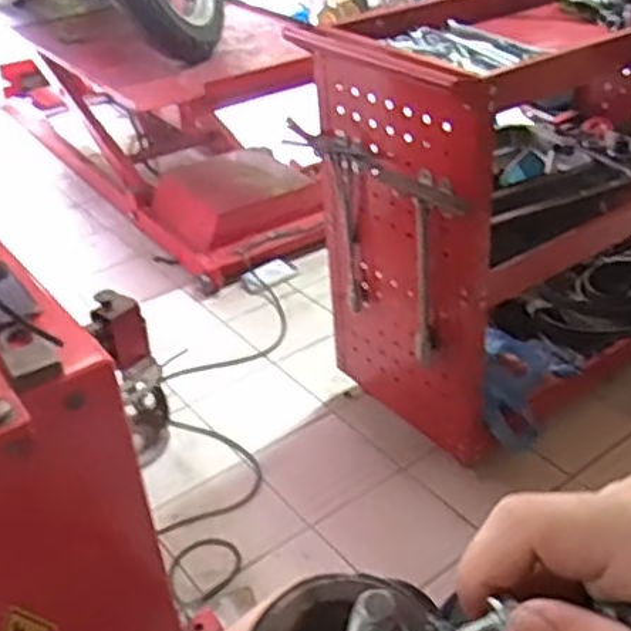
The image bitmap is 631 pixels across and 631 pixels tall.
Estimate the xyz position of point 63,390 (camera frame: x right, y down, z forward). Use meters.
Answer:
(-0.256, 0.075, 0.858)

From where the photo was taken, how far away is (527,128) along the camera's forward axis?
161.0cm

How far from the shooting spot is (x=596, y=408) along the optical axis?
5.015 feet

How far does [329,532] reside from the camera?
4.543ft

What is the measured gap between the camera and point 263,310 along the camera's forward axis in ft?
6.40

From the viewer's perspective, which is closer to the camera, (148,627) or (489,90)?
(489,90)

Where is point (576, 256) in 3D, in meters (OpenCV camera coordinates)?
(0.537, -0.121, 1.676)

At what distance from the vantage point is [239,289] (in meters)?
2.03

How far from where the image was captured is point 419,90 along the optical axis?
110.0cm

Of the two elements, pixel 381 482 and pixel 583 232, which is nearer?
pixel 381 482

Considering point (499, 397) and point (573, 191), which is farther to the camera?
point (573, 191)

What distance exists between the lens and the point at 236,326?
190.5cm

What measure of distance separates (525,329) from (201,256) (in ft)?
2.78

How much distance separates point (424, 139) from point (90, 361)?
542 millimetres

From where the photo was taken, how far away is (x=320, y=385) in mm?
1698

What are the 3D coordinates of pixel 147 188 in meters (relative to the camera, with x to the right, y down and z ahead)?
(-0.479, -0.363, 2.365)

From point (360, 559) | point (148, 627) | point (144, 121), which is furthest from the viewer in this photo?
point (144, 121)

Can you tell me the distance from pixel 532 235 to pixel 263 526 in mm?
780

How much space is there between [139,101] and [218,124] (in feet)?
2.87

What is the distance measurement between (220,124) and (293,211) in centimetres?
67.7

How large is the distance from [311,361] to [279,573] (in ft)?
1.79

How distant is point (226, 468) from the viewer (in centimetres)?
151.8

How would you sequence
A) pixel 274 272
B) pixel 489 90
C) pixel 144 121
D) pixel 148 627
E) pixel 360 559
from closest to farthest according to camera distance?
pixel 489 90
pixel 148 627
pixel 360 559
pixel 274 272
pixel 144 121
